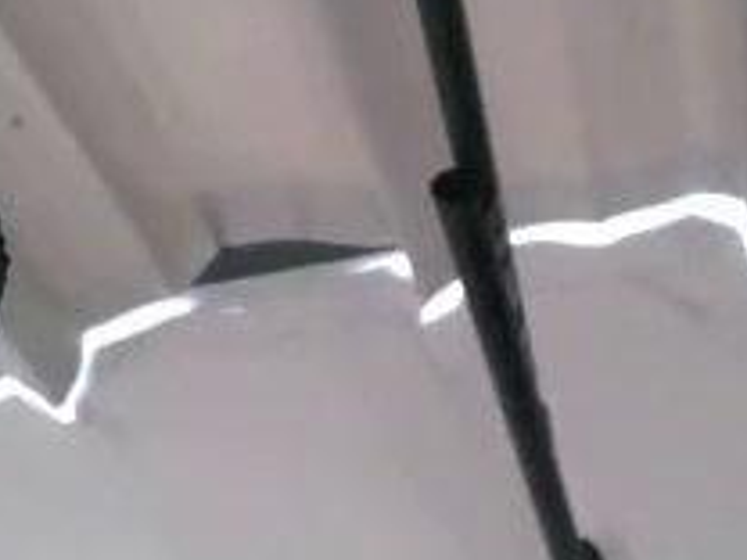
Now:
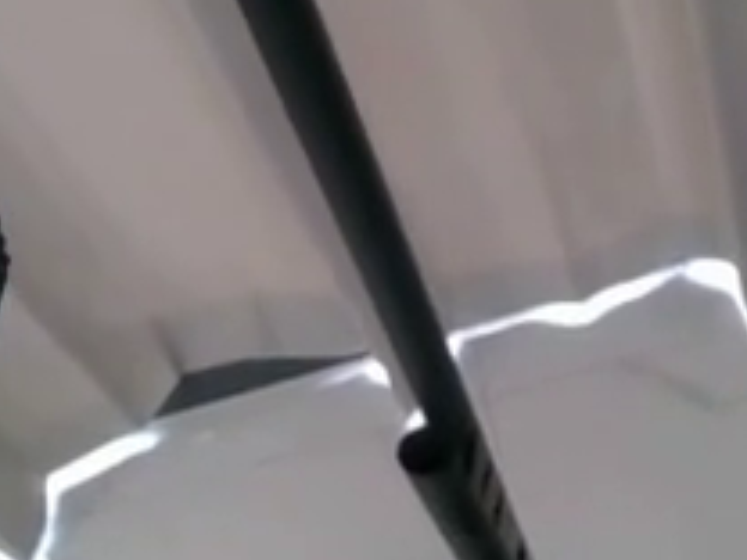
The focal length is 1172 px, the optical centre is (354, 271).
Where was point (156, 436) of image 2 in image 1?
[191, 303]
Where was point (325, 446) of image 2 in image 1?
[347, 328]
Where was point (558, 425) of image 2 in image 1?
[565, 328]
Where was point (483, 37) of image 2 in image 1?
out of view
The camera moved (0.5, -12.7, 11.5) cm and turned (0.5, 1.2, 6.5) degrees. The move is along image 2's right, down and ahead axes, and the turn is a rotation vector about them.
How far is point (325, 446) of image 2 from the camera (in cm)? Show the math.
Same point in image 1: (347, 328)
Lens distortion: small
Without the rotation = (347, 328) rotated by (-0.5, -1.2, -6.5) degrees = (330, 340)
Disparity in y = 340 - 446 = -106 px
Pixels from centre = 340 - 271 = 69 px
Depth = (focal length * move down - pixels from centre * move ahead) / disparity = (1172 * (-12.7) - 69 * 11.5) / (-106) = (-14884.4 - 793.5) / (-106) = -15677.9 / (-106) = 147.9 cm
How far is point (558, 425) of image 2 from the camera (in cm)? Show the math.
Same point in image 1: (565, 328)
Lens distortion: small
Without the rotation = (565, 328) rotated by (-0.5, -1.2, -6.5) degrees = (546, 315)
Disparity in y = 315 - 425 = -110 px
Pixels from centre = 315 - 271 = 44 px
Depth = (focal length * move down - pixels from centre * move ahead) / disparity = (1172 * (-12.7) - 44 * 11.5) / (-110) = (-14884.4 - 506) / (-110) = -15390.4 / (-110) = 139.9 cm
